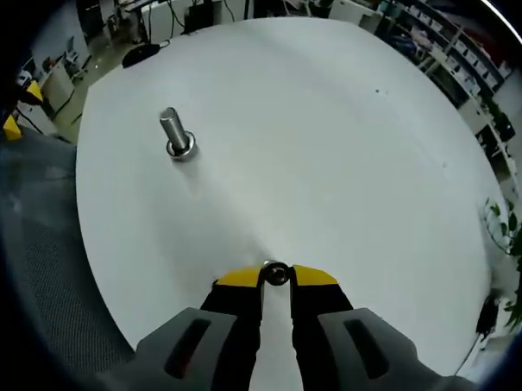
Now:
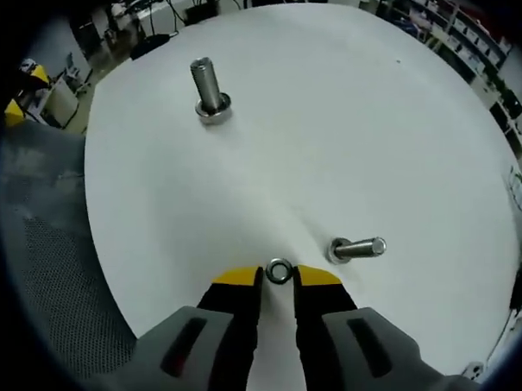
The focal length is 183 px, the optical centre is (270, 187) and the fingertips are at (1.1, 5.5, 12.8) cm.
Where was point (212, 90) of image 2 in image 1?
[179, 134]
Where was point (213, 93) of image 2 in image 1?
[180, 137]
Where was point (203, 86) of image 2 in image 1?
[171, 132]
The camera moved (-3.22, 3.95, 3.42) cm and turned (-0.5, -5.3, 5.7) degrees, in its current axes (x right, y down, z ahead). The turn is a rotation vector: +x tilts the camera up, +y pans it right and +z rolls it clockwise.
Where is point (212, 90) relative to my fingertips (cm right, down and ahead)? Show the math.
Match in image 1: (179, 134)
Lens distortion: too large to triangulate
Depth by eye ≈ 14.1 cm
Right of the camera ≈ -5.1 cm
Down from the camera ≈ -8.7 cm
From the fingertips = (right, down, depth) - fingertips = (-5.1, -8.7, 14.1) - (1.1, 5.5, 12.8) = (-6.2, -14.2, 1.3) cm
Between the fingers? no
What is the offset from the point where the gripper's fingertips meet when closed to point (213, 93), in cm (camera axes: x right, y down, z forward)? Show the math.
Match in image 1: (180, 137)
Lens distortion: too large to triangulate
Depth by eye ≈ 14.4 cm
Right of the camera ≈ -5.1 cm
Down from the camera ≈ -8.5 cm
From the fingertips = (right, down, depth) - fingertips = (-5.1, -8.5, 14.4) - (1.1, 5.5, 12.8) = (-6.2, -14.0, 1.6) cm
Between the fingers? no
